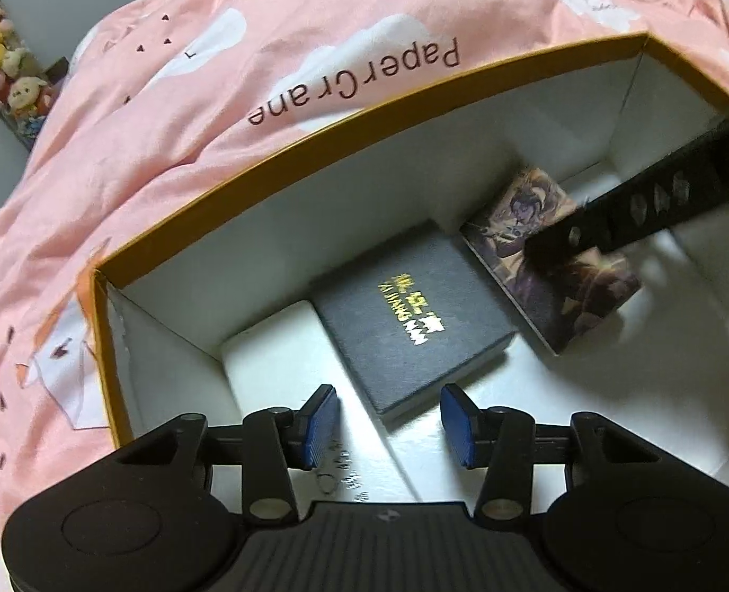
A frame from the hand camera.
Report the depth value at the storage box at pixel (337, 142).
13.3 centimeters

Which is the more distant of the pink quilt at pixel (175, 105) and the black box at pixel (413, 317)?
the pink quilt

What's the range from the camera to the white box at pixel (275, 365)?
18.4 centimeters

